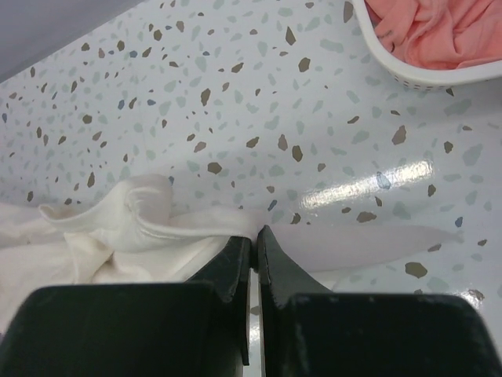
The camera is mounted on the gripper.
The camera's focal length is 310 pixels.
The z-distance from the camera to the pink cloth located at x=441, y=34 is 28.6 cm.
